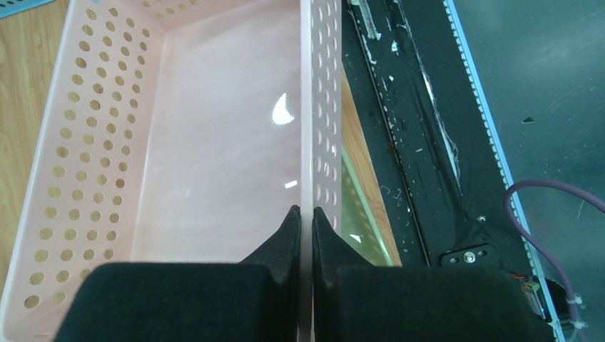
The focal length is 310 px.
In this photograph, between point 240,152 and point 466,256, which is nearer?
point 240,152

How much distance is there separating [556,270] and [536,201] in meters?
0.09

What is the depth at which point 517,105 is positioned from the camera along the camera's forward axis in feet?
1.30

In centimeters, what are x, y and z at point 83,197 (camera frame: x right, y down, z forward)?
(-17.4, 1.8, 23.6)

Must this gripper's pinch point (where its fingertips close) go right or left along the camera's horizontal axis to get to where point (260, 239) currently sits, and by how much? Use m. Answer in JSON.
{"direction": "left", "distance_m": 0.034}

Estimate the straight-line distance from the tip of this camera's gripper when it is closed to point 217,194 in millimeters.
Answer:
125

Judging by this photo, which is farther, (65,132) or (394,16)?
(394,16)

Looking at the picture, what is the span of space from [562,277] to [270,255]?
449 mm

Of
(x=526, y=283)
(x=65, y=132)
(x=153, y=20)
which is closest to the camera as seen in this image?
(x=65, y=132)

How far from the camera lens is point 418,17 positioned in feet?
1.36

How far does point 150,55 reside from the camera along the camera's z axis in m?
0.29

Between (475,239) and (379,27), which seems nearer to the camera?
(475,239)

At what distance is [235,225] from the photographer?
239mm

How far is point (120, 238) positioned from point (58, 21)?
0.43 meters

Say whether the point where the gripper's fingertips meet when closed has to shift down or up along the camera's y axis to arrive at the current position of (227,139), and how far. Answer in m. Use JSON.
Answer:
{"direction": "up", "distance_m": 0.048}

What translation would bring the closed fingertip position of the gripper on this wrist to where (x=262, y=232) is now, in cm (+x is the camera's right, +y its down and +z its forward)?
(-3.4, 2.5, 8.1)

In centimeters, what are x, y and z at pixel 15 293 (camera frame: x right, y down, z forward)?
(-18.9, 7.7, 19.7)

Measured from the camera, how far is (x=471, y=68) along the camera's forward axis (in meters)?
0.40

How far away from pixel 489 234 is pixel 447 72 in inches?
8.55

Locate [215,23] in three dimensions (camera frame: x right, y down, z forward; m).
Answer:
(-0.086, -0.141, 0.285)

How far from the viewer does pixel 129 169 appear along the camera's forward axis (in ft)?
0.89

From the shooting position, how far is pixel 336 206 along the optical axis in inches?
7.21

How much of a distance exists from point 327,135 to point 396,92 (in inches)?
10.88

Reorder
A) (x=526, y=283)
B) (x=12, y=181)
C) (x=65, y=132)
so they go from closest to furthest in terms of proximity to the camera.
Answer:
(x=65, y=132) < (x=526, y=283) < (x=12, y=181)

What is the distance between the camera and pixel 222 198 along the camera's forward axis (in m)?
0.25

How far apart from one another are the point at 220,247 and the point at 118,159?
0.394 feet

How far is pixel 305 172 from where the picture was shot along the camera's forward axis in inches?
5.68
